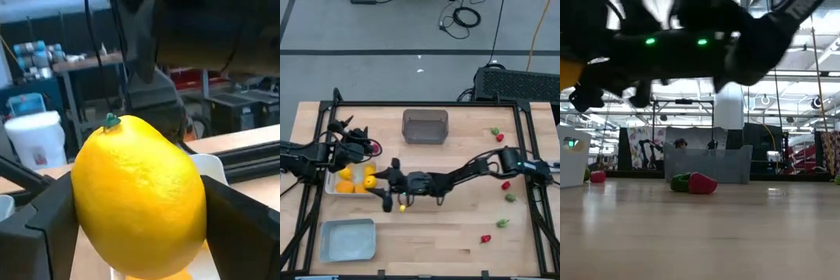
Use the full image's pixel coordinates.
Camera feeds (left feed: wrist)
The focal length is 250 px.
For this image, is pixel 168,43 less than 12 inches away from the camera? Answer in JSON.
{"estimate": true}
does the yellow lemon at pixel 138,197 exceed 6 inches in distance from the camera
Answer in JSON.
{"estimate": false}
Where along the depth axis is pixel 72,14, counting from the camera? [inches] Answer in JSON.
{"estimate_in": 131.9}
